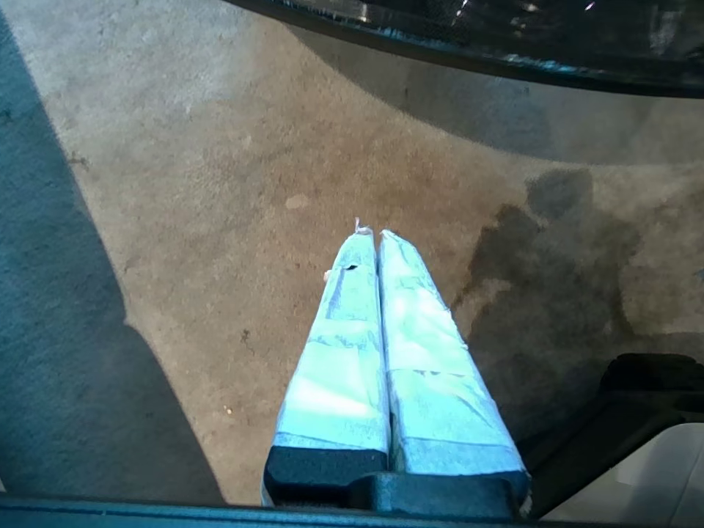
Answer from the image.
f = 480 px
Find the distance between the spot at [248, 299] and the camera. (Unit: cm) 58.1 cm.
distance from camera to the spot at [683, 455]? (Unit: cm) 37.3 cm.
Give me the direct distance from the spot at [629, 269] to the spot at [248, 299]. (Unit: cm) 46.4 cm.
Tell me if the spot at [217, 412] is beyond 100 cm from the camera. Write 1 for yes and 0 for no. 0
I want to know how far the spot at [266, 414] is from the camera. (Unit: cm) 58.5 cm.
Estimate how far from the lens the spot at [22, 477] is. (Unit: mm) 586 mm.
